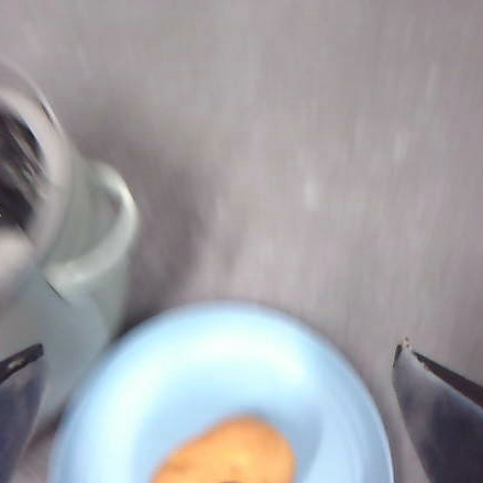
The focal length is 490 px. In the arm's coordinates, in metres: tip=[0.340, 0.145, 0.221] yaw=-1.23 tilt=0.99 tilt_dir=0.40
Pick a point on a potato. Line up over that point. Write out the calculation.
Potato: at (230, 463)
Spot straight below the gripper: (245, 478)
Gap right in the picture ~ -0.007 m
Gap up in the picture ~ 0.007 m
Picture right, in the arm's axes = (cos(yaw), sin(yaw)) = (cos(-1.23), sin(-1.23)) = (0.334, -0.942)
Picture up, in the arm's axes = (-sin(yaw), cos(yaw)) = (0.942, 0.334)
Move = gap right * picture right + gap up * picture up = -0.007 * (0.334, -0.942) + 0.007 * (0.942, 0.334) = (0.004, 0.009) m
New position = tip + move = (0.340, 0.145) + (0.004, 0.009) = (0.344, 0.154) m
Length of the move = sqrt(0.004**2 + 0.009**2) = 0.010 m
Lined up to begin with (within 0.02 m)? 0.010 < 0.02, so yes
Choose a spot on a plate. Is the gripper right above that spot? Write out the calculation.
Plate: at (224, 364)
Spot straight below the gripper: (245, 478)
Gap right in the picture ~ -0.014 m
Gap up in the picture ~ 0.083 m
Picture right, in the arm's axes = (cos(yaw), sin(yaw)) = (cos(-1.23), sin(-1.23)) = (0.334, -0.942)
Picture up, in the arm's axes = (-sin(yaw), cos(yaw)) = (0.942, 0.334)
Move = gap right * picture right + gap up * picture up = -0.014 * (0.334, -0.942) + 0.083 * (0.942, 0.334) = (0.074, 0.041) m
New position = tip + move = (0.340, 0.145) + (0.074, 0.041) = (0.414, 0.186) m
Length of the move = sqrt(0.074**2 + 0.041**2) = 0.085 m
Lined up (within 0.02 m)? 0.085 >= 0.02, so no
